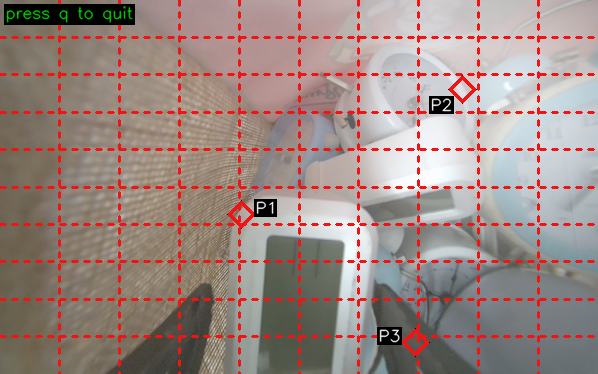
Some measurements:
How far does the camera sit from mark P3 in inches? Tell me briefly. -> It's 2.6 inches away.
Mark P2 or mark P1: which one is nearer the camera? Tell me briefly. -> Mark P1 is closer to the camera.
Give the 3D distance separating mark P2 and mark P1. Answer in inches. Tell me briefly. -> I get 5.8 inches.
